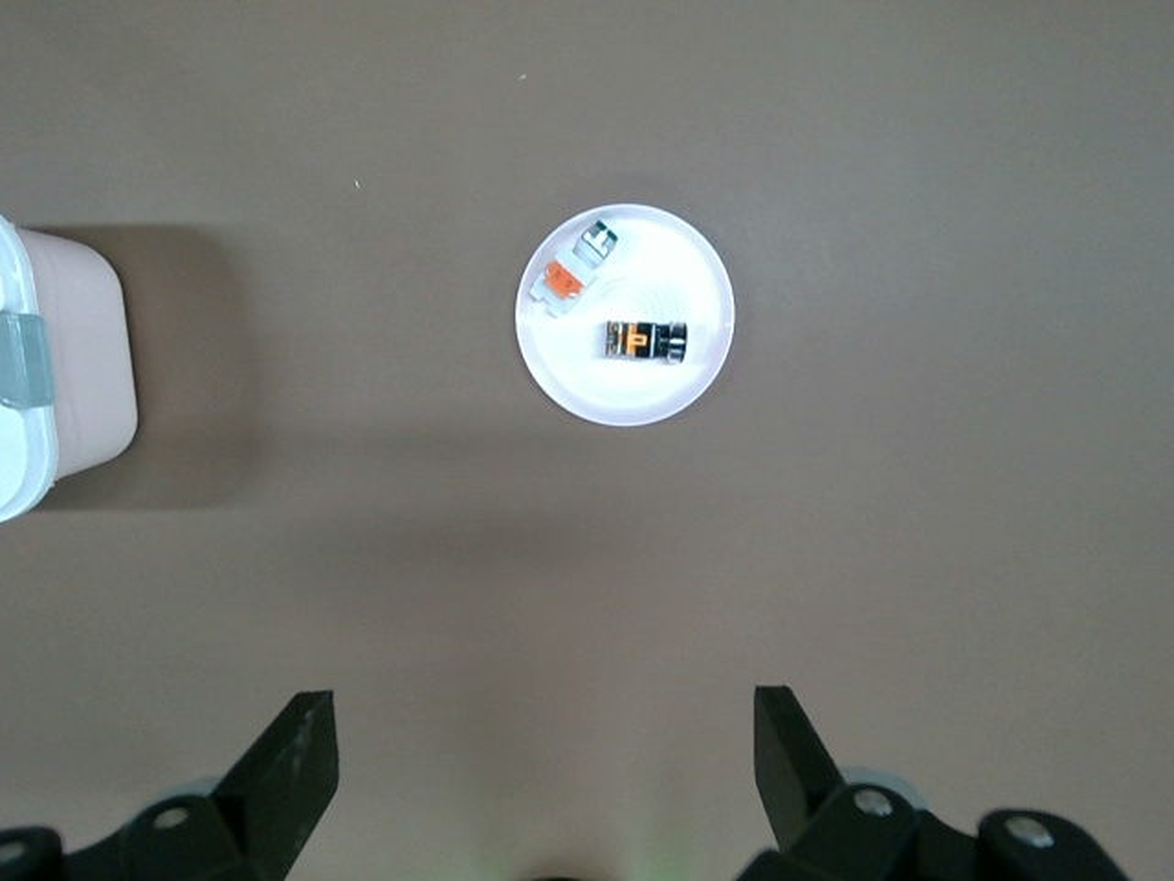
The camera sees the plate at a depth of 24 in.
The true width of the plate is 7 in.
